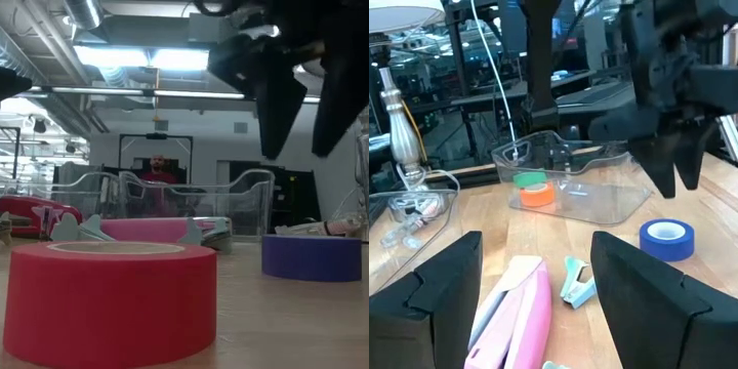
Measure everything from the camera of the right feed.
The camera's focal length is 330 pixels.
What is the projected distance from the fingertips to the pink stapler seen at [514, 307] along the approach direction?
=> 16.2 centimetres.
